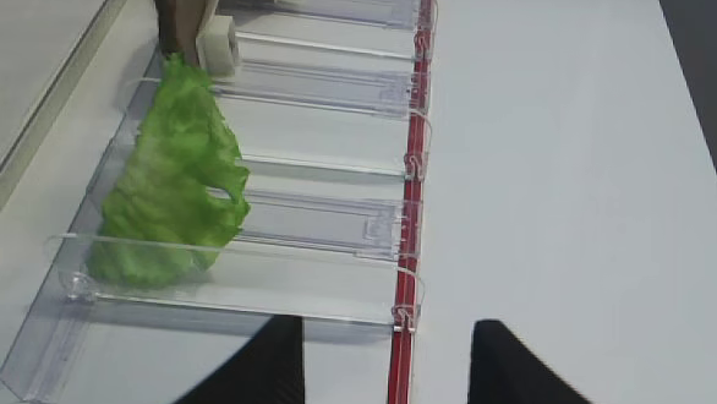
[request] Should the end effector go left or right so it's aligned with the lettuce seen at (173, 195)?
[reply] Left
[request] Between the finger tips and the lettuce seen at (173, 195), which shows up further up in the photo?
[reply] The lettuce seen at (173, 195)
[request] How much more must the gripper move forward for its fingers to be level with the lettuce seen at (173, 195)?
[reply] 171 mm
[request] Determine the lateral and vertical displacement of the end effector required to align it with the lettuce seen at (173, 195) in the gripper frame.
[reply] Left 106 mm, then down 25 mm
